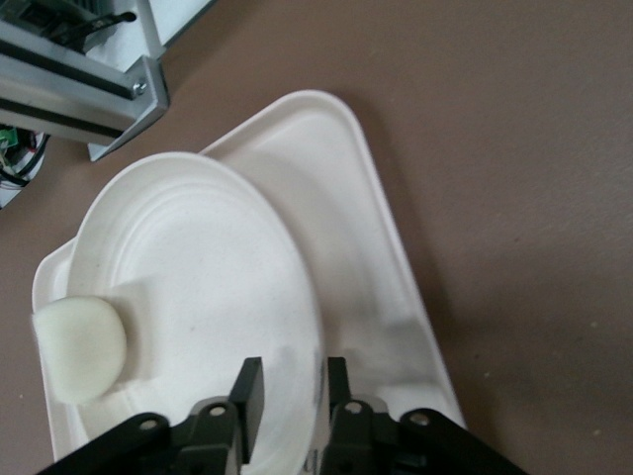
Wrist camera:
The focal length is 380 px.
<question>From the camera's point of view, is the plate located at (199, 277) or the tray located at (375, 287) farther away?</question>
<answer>the plate</answer>
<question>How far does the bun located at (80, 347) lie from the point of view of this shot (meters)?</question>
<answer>0.214 m</answer>
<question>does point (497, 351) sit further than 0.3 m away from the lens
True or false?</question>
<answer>false</answer>
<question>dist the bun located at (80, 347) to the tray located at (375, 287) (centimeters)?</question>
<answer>17.0 cm</answer>
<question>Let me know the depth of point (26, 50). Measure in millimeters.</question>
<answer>198 mm</answer>
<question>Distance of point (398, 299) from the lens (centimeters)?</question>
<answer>16.9 cm</answer>
